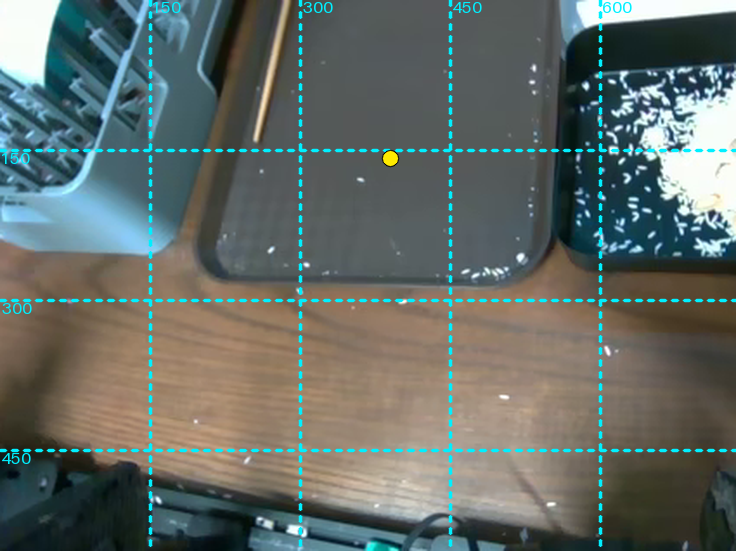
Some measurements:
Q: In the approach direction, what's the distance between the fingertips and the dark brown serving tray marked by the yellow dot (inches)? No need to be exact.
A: 16 in
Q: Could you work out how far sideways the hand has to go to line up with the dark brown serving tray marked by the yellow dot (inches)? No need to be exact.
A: left: 1 in
